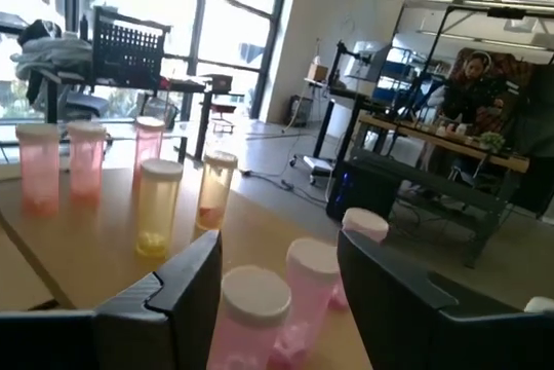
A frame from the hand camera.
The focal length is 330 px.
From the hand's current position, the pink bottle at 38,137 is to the left.
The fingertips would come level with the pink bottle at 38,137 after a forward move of 4.6 in.
